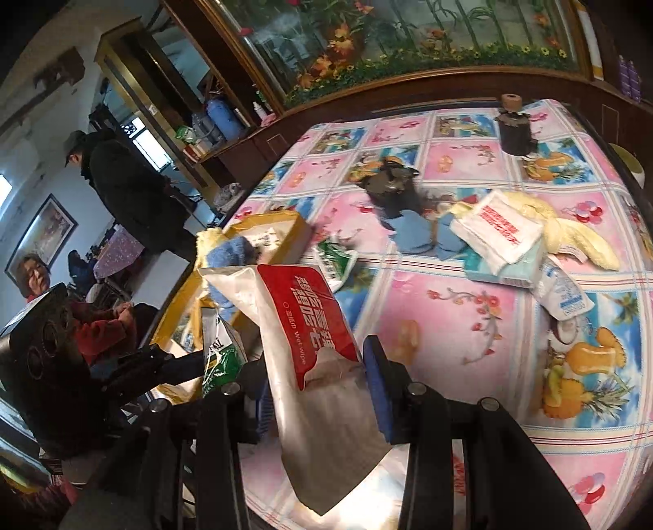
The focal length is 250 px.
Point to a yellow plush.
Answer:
[571,235]

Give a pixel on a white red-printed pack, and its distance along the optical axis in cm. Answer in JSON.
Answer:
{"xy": [500, 226], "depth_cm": 17.7}

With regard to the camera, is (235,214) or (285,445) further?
(235,214)

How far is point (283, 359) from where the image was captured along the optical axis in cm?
8.5

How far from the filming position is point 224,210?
1917 mm

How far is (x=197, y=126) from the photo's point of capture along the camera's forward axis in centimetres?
144.3

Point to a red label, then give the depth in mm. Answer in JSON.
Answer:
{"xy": [310, 326], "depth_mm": 104}

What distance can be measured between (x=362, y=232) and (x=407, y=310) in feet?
0.421

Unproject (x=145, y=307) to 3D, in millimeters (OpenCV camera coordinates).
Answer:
(-926, 161, 1071)

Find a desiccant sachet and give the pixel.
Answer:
[565, 294]

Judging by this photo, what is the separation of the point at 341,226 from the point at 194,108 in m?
2.225

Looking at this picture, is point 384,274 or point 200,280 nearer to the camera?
point 384,274

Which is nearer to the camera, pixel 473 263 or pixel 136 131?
pixel 473 263

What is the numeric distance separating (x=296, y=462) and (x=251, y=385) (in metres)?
0.033

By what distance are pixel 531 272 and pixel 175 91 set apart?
8.398ft

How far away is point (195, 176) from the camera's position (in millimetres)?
2052

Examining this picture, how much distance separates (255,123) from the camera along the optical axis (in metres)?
1.412

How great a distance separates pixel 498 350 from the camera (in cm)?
16.1

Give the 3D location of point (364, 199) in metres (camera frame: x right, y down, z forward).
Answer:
(0.060, -0.112, 0.354)

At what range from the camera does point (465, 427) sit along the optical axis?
6.1cm

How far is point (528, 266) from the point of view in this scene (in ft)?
0.492
